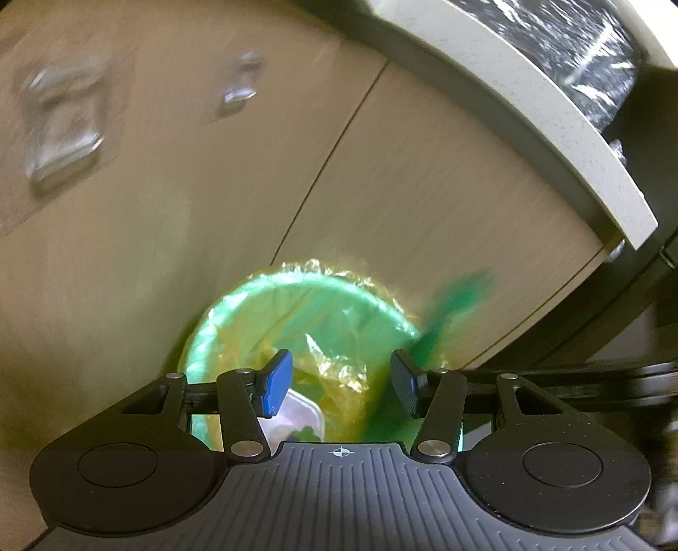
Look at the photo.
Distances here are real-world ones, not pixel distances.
how far away is the spot at <516, 346> from the spot at <232, 497> roughly 52.6 cm
How far into the scene is the spot at <363, 51>, counting from the camera? roughly 23.7 cm
What distance is the spot at <232, 497> from the camera at? roughly 4.6 cm
Who's farther from the camera here, the spot at <224, 506> or the spot at <453, 412>? the spot at <453, 412>
Need depth of the spot at <374, 106> from the camera. roughly 27.8 cm
how far away is the spot at <464, 176> from the camera in this shot roughly 30.6 cm
Tell me if the spot at <516, 346> is beyond 27 cm from the camera. yes
